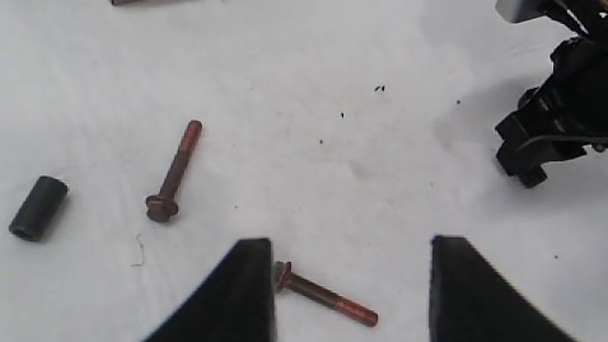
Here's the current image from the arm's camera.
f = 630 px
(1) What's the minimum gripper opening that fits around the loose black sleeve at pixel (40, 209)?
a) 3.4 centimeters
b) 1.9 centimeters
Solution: b
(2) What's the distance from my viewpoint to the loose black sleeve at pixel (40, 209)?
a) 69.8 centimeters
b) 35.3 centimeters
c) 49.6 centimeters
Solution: b
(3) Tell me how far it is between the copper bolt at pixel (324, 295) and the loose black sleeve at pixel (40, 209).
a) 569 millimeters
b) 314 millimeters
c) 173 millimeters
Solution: c
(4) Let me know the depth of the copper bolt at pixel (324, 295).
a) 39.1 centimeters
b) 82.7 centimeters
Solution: a
